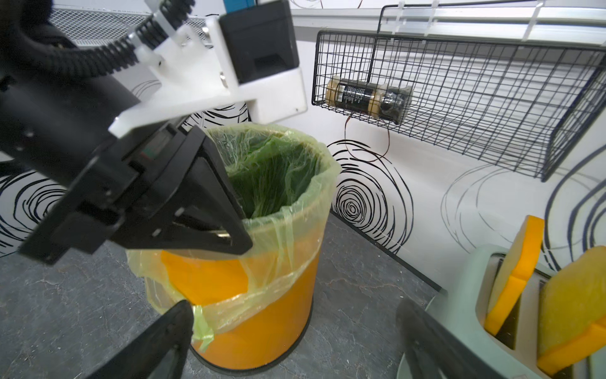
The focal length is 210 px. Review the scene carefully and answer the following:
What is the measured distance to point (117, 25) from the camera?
0.421m

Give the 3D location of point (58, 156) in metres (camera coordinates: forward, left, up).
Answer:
(0.092, 0.104, 0.013)

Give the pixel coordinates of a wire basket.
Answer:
[491,98]

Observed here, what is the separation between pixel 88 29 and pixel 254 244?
531mm

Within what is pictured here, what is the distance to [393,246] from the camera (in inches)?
20.70

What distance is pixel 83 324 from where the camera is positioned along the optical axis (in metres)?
0.344

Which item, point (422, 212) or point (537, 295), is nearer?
point (537, 295)

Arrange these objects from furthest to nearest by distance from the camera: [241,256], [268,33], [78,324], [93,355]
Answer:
[78,324] > [93,355] > [241,256] > [268,33]

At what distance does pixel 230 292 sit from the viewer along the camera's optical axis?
0.190m

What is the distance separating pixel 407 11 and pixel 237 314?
0.439 metres

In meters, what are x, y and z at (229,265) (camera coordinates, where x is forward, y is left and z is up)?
(0.175, 0.056, -0.060)

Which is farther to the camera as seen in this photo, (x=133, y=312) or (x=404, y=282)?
(x=404, y=282)

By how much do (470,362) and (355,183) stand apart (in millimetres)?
517

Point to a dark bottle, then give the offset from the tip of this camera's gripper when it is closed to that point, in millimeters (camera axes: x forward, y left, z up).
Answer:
[367, 95], offset (172, -89, 160)

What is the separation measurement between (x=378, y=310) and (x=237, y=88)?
0.430m

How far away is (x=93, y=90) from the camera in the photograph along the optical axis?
96mm

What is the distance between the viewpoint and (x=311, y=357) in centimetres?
33.0

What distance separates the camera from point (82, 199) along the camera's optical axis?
3.24 inches

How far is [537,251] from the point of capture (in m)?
0.207
